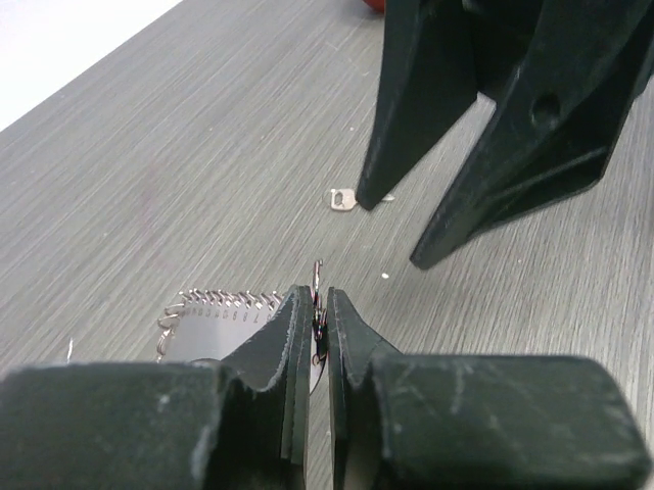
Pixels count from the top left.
1. Kindly provide the distance between the spot at <435, 288> and the spot at <378, 152>. I need it in inches. No need to be exact. Just the number.
6
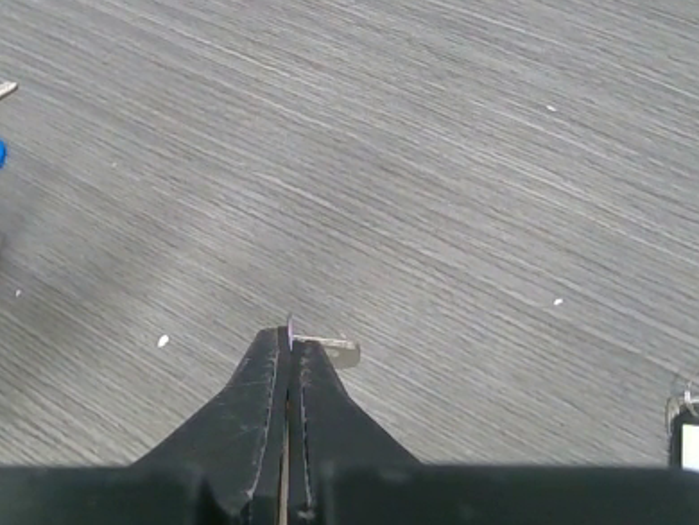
2. Kindly provide the distance between the spot at <585, 459> and the spot at <518, 56>. I need it in inches. No need to be exact. Just the number.
7
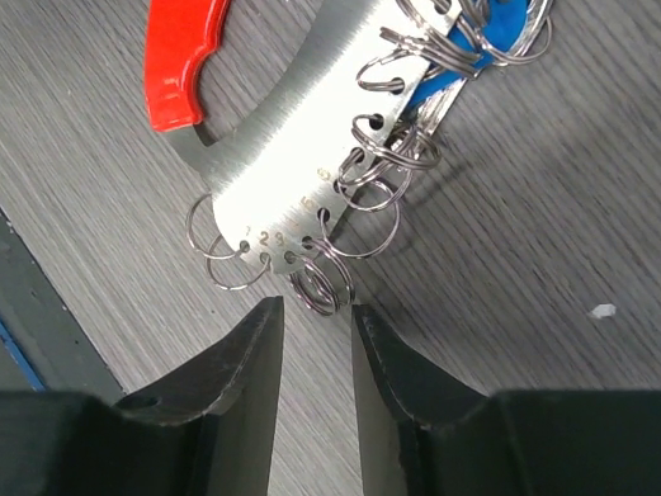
3. Kindly provide the distance between the spot at <291, 118> and the spot at <76, 428>. I need it in inches. No need to be exact. Just the number.
5
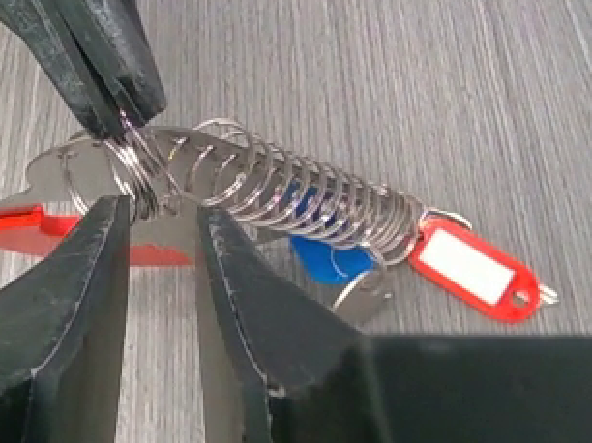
4. Kindly provide the distance between the spot at <244, 353> and the spot at <202, 442>. I need it in inches. No need to be exact. Just the number.
8
